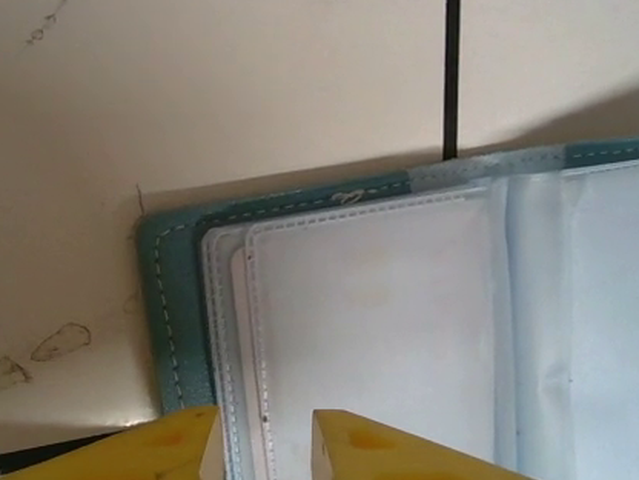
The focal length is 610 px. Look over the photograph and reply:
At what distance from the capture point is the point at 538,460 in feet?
0.496

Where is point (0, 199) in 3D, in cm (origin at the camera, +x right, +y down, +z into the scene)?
(-5.3, -0.7, 9.7)

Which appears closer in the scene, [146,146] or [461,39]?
[146,146]

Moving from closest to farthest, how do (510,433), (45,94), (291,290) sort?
(45,94) < (291,290) < (510,433)

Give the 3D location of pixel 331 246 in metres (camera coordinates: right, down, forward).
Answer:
(0.002, 0.001, 0.122)

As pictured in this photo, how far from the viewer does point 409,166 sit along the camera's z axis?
0.133 metres

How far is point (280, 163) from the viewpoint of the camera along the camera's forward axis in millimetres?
119

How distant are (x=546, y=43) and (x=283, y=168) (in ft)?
0.237

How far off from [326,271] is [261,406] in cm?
2.9

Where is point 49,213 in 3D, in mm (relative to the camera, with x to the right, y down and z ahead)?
(-47, -5, 101)

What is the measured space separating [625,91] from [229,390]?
12.3 centimetres

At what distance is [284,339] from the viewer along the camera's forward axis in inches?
4.72

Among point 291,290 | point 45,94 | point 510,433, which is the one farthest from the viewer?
point 510,433

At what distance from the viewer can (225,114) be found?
0.369 feet

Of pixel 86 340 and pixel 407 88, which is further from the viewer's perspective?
pixel 407 88

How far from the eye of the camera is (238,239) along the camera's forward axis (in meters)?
0.113

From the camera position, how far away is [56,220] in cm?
10.1

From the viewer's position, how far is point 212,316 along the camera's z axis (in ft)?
0.372

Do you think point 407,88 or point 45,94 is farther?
point 407,88

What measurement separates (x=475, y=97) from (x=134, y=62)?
2.98 inches

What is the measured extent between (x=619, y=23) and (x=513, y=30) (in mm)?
34

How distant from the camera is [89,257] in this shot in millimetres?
105
